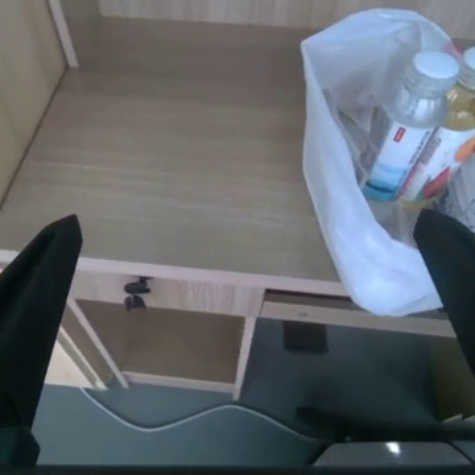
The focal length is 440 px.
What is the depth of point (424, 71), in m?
0.347
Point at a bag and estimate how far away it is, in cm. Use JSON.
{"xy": [359, 53], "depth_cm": 53.7}
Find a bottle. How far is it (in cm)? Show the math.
Position in the image: (407, 119)
Edge pixels: (380, 107), (428, 138)
Apparent span = √((428 − 380)² + (138 − 107)²) = 57 px
Actual span ≈ 5.0 cm
Depth = focal length × actual span / apparent span = 440 × 5.0 / 57 = 38.6 cm
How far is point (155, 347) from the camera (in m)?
1.012
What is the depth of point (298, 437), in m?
1.019
